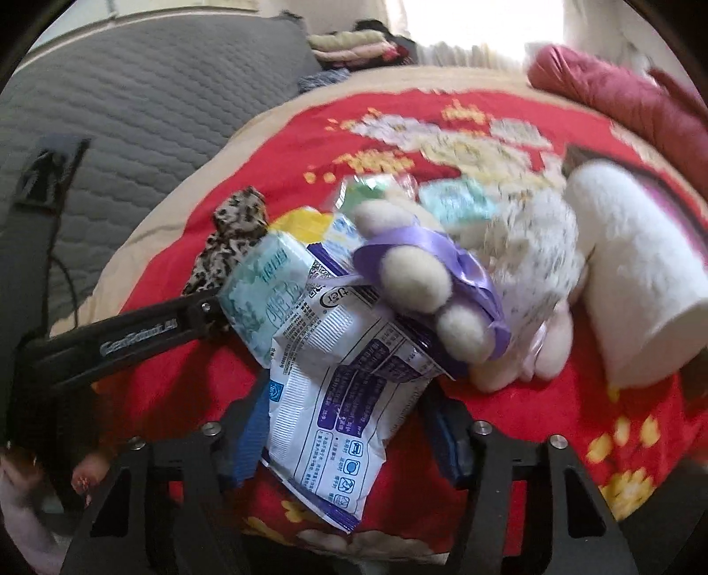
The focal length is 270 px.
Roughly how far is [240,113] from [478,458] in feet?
3.144

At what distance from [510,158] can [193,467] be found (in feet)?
1.227

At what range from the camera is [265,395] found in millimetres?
103

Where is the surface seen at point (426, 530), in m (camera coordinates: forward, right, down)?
(0.095, 0.038, 0.112)

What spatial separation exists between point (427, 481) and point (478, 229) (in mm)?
138

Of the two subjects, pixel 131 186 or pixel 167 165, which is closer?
pixel 131 186

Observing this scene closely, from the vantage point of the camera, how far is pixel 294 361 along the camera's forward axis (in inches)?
4.43

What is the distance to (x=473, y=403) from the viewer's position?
4.51 inches

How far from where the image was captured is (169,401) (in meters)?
0.142

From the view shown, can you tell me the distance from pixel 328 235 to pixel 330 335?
0.065 m

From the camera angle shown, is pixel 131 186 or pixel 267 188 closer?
pixel 267 188

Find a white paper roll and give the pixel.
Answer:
[632, 274]

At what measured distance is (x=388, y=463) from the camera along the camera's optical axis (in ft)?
0.360

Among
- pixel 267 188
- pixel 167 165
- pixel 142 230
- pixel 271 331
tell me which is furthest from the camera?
pixel 167 165

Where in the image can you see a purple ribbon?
[472,274]

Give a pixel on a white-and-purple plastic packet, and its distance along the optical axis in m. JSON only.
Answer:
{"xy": [336, 398], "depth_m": 0.110}

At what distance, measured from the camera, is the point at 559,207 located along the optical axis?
0.092 metres

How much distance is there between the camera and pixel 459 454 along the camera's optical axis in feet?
0.225

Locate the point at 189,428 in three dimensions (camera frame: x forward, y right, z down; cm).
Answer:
(13.2, -9.7, 7.6)

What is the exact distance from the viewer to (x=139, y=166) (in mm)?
377

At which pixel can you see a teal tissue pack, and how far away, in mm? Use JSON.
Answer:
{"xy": [261, 291], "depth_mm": 126}
